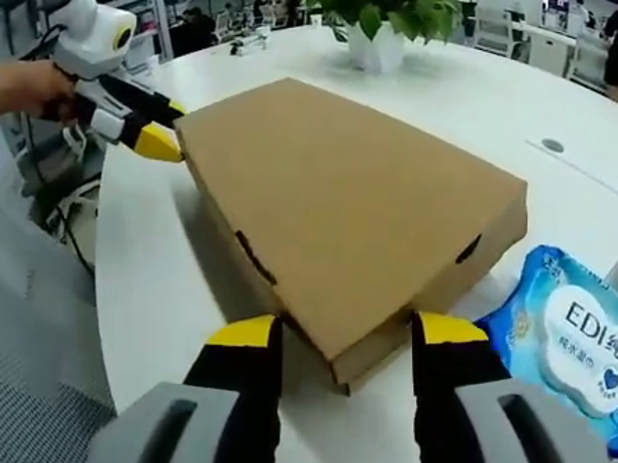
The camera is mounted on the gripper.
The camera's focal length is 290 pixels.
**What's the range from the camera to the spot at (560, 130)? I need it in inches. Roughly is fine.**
14 in

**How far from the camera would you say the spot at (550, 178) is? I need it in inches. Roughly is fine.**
11 in

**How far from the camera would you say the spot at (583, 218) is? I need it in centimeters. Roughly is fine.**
22 cm

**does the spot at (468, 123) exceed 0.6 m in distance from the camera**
No

